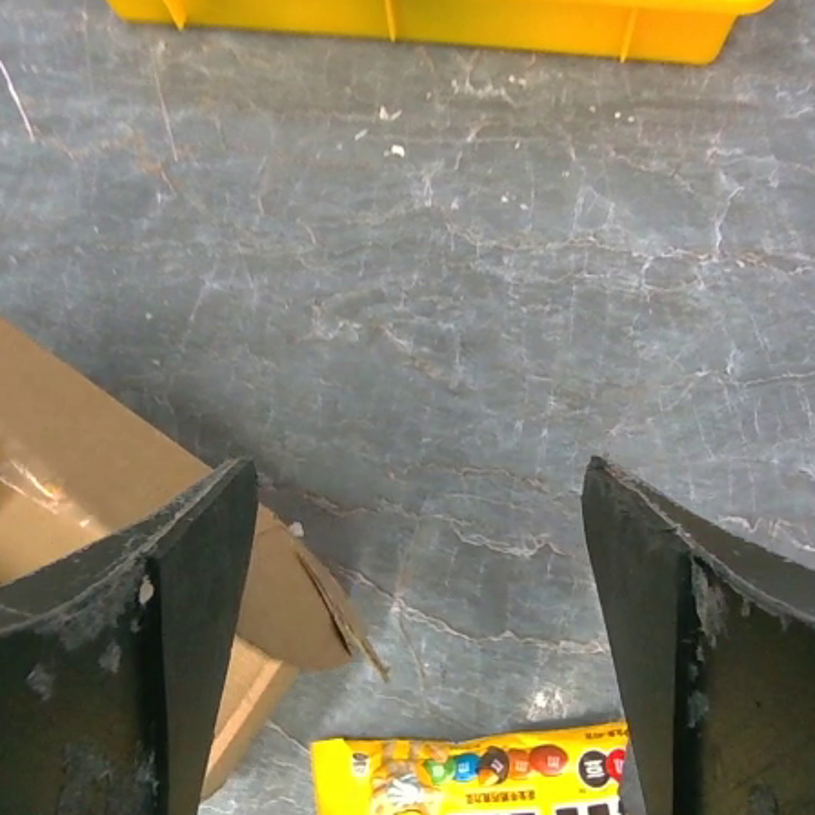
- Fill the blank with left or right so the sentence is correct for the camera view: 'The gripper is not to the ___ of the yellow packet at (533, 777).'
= right
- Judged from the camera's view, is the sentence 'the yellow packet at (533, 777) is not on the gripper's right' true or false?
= false
